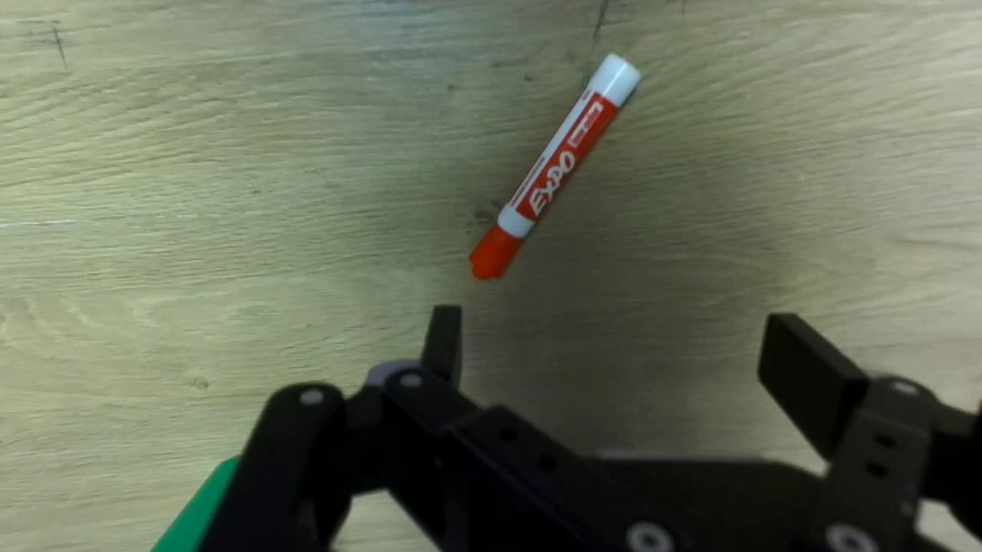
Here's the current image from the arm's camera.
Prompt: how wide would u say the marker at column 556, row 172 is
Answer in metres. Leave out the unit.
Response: 0.018

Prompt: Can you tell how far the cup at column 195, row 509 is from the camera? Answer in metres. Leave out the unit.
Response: 0.287

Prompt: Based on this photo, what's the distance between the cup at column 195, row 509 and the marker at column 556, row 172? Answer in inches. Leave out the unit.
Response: 9.8

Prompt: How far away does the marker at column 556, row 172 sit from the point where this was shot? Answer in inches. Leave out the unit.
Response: 10.4

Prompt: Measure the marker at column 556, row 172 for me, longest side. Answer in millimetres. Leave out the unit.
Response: 123

